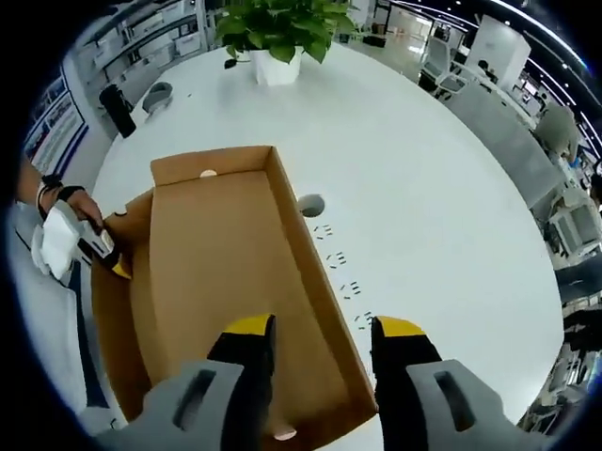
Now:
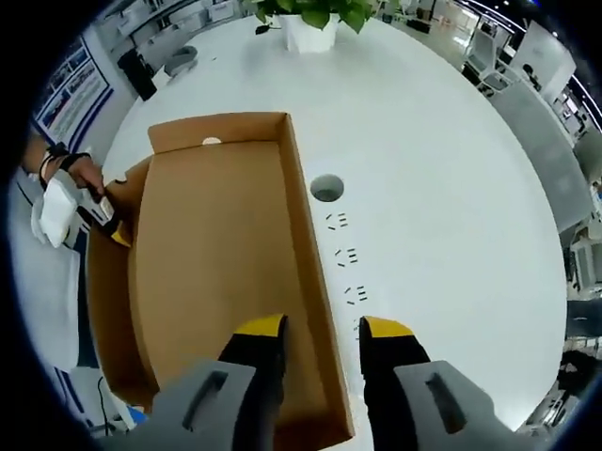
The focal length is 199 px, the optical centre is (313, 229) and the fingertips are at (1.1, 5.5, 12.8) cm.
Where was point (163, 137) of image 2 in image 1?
[164, 171]
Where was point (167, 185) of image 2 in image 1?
[174, 213]
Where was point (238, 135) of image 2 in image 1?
[231, 167]
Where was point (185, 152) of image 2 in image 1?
[185, 184]
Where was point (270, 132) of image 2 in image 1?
[259, 163]
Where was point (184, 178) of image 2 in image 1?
[189, 206]
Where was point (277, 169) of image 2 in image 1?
[268, 195]
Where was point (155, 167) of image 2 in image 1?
[159, 199]
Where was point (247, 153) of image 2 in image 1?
[241, 183]
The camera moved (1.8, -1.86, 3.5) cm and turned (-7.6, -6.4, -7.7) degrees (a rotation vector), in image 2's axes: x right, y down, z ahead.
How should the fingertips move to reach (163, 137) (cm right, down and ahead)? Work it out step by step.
Same point in image 1: (164, 171)
Lens distortion: too large to triangulate
Depth ≈ 15.5 cm
Right of the camera ≈ -16.7 cm
Down from the camera ≈ -10.3 cm
From the fingertips = (right, down, depth) − fingertips = (-16.7, -10.3, 15.5) − (1.1, 5.5, 12.8) = (-17.8, -15.8, 2.7) cm
Would closing now pinch that exact spot? no
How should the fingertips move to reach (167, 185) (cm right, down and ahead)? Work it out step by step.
Same point in image 1: (174, 213)
Lens distortion: too large to triangulate
Depth ≈ 15.5 cm
Right of the camera ≈ -14.5 cm
Down from the camera ≈ -4.4 cm
From the fingertips = (right, down, depth) − fingertips = (-14.5, -4.4, 15.5) − (1.1, 5.5, 12.8) = (-15.6, -9.9, 2.7) cm
Would closing now pinch that exact spot? no
